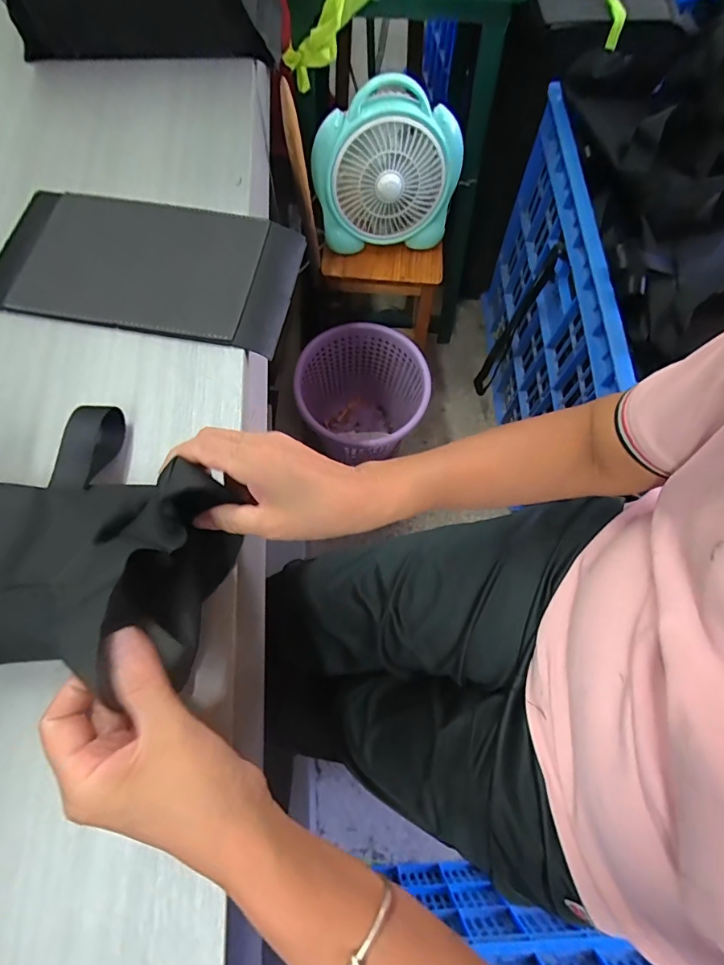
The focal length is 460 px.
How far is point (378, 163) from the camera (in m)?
0.745
